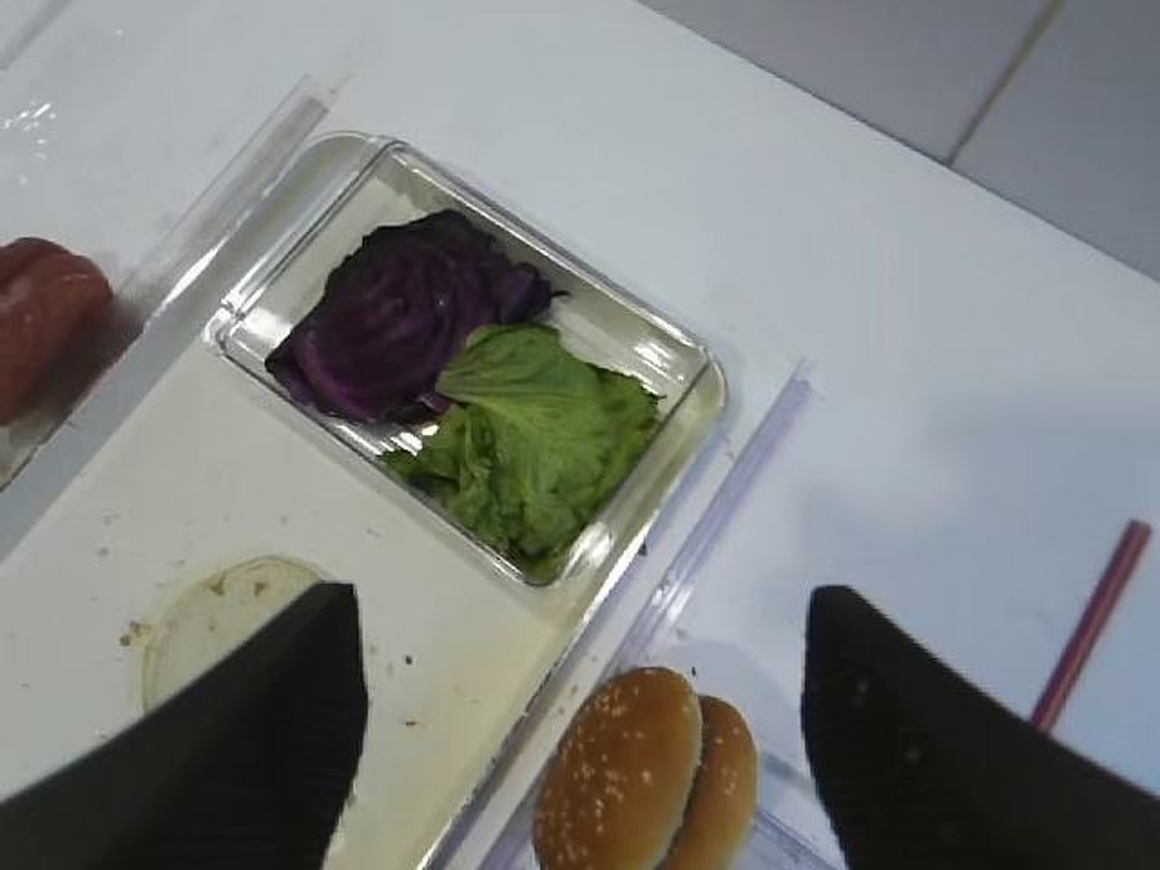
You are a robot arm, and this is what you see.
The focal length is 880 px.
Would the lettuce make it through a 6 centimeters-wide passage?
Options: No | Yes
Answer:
No
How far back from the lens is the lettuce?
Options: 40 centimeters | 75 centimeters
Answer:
40 centimeters
